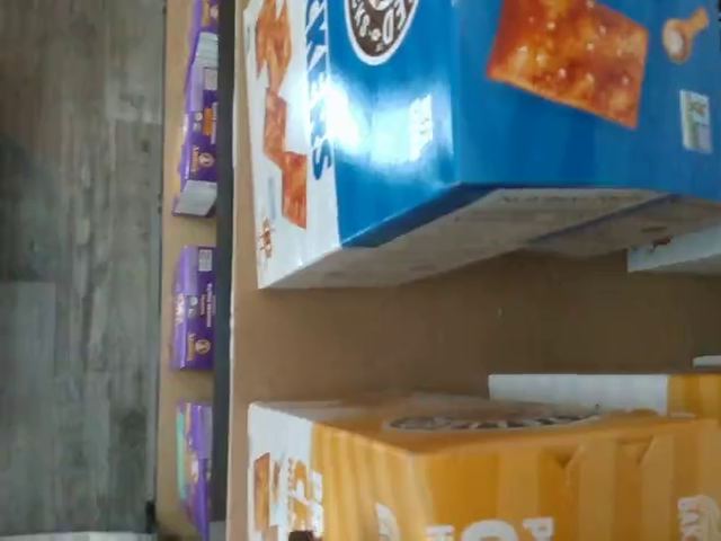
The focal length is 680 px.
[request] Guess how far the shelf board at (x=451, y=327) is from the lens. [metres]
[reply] It's about 0.364 metres away.
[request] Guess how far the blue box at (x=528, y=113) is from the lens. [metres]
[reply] It's about 0.136 metres away.
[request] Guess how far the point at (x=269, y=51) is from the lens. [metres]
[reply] It's about 0.287 metres away.
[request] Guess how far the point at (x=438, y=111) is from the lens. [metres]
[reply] It's about 0.143 metres away.
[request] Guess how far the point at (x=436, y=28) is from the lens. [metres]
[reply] It's about 0.145 metres away.
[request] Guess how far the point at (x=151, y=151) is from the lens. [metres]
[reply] It's about 1.040 metres away.
